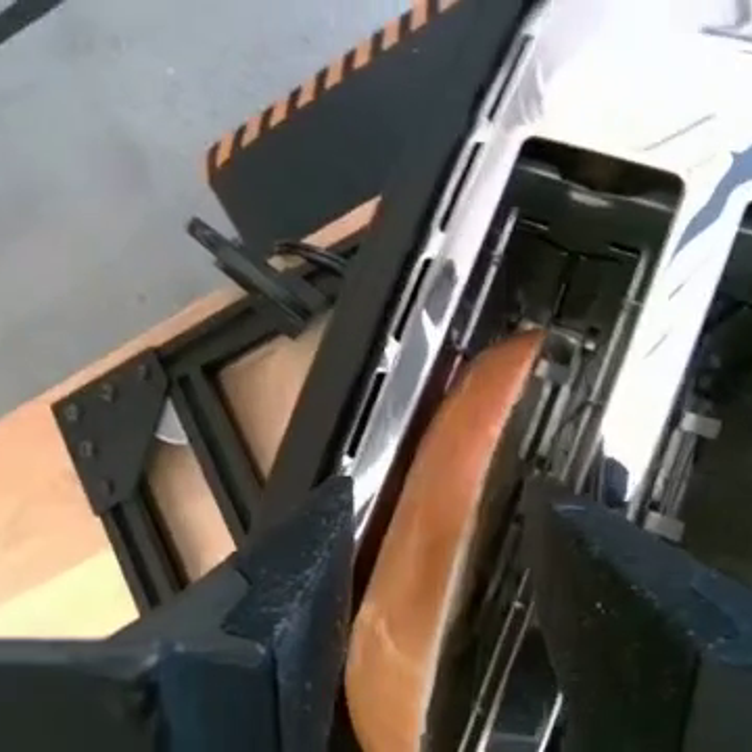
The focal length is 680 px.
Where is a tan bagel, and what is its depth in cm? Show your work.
Position in the image: (416, 583)
Opposite edges: (390, 523), (470, 546)
Size in pixels = √((470 − 390)² + (546 − 523)²) = 83 px
Physical size ≈ 1.7 cm
Distance from the camera = focal length × physical size / size in pixels = 680 × 1.7 / 83 = 13.9 cm
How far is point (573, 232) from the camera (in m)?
0.15
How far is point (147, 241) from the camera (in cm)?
133.1
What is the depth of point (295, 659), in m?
0.06
